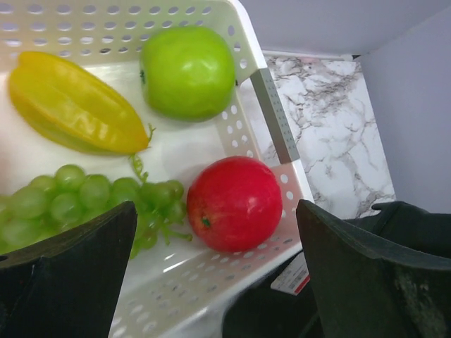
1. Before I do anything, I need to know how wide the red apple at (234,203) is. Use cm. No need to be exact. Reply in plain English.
Just about 8 cm.
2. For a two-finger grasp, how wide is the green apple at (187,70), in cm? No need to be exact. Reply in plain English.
That'd be about 7 cm.
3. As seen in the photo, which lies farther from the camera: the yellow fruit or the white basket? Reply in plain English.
The white basket, it's more distant.
